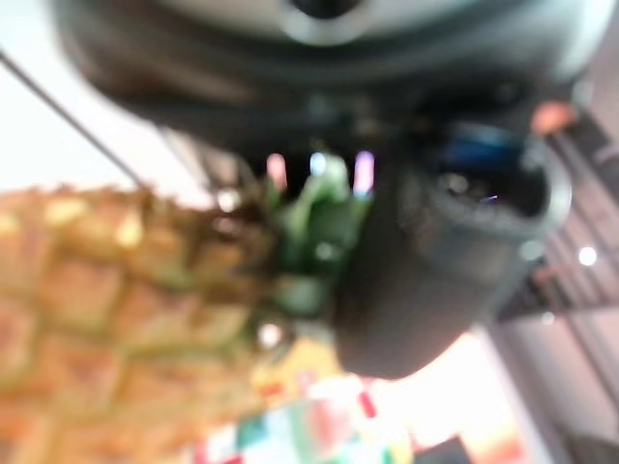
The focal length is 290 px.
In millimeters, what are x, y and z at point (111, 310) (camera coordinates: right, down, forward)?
(-55, 18, 76)

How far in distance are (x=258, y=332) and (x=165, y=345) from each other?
0.025m

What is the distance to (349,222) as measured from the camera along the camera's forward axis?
0.295ft

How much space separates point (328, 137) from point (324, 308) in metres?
0.051

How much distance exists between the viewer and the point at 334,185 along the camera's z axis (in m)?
0.092

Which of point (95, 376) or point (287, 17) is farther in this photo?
point (95, 376)

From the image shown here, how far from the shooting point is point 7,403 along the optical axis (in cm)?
6.5

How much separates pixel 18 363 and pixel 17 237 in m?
0.032

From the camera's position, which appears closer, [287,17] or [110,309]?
[287,17]

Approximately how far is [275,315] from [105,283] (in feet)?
0.151

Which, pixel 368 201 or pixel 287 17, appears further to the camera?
pixel 368 201

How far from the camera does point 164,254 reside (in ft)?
0.280

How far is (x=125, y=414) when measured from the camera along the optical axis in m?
0.076

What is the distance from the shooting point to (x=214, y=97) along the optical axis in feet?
0.182

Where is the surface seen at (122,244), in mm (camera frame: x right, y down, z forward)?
(-57, 0, 83)

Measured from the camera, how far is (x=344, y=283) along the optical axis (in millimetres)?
77

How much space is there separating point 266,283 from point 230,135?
0.148 ft

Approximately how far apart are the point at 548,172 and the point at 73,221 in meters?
0.116

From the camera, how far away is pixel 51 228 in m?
0.079

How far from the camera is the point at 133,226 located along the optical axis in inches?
3.38

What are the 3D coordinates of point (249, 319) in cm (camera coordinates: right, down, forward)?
(-2.2, 2.3, 8.8)
